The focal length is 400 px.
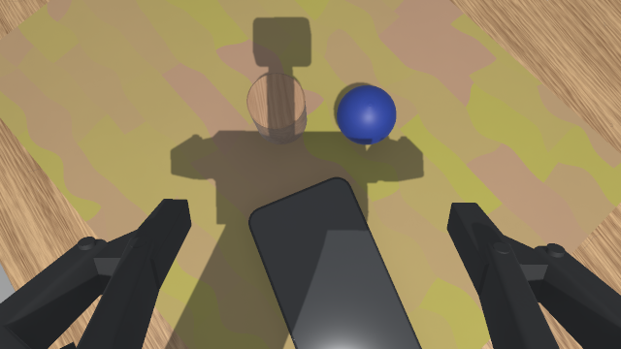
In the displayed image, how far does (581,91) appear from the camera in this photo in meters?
0.299

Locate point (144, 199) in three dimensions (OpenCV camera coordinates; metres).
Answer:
(-0.121, 0.018, 0.290)

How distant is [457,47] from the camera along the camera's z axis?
0.307 m

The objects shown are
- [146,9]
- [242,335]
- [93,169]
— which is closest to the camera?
[242,335]

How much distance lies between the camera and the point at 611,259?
10.92 inches

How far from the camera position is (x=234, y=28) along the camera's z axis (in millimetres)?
313

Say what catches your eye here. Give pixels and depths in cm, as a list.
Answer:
- cylinder (277, 108): 25.6 cm
- ball (366, 114): 25.7 cm
- phone (329, 271): 27.1 cm

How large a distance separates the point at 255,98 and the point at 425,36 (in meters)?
0.146

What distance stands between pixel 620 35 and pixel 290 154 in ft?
0.883

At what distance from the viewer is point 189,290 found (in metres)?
0.278

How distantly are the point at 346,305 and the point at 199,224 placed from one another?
11.8 centimetres

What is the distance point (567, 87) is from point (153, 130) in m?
0.312

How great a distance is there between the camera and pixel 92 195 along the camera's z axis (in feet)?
0.956

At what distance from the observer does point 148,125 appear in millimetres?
300

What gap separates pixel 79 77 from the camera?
30.8 centimetres

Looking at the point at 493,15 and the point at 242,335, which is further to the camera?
the point at 493,15

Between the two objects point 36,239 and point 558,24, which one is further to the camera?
point 558,24

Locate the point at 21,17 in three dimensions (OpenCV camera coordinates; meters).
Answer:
(-0.230, -0.125, 0.319)
